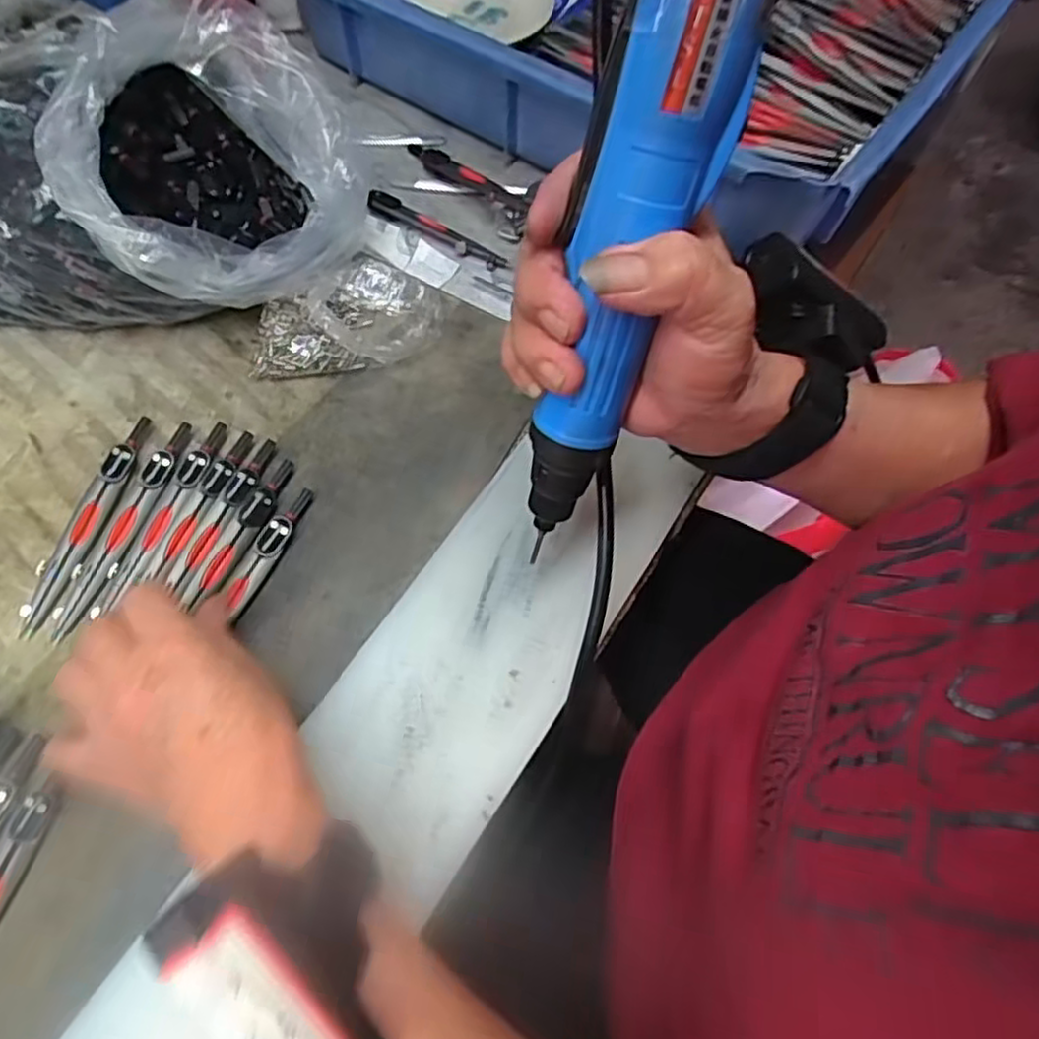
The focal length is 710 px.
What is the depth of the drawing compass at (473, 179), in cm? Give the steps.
Edges: (409, 152), (531, 201)
Actual span ≈ 9.0 cm
Span in pixels = √((531 - 409)² + (201 - 152)²) = 131 px
Depth = focal length · actual span / span in pixels = 710 · 9.0 / 131 = 48.8 cm
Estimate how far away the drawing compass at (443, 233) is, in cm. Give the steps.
Edges: (368, 198), (507, 268)
Actual span ≈ 10.4 cm
Span in pixels = √((507 - 368)² + (268 - 198)²) = 156 px
Depth = focal length · actual span / span in pixels = 710 · 10.4 / 156 = 47.3 cm
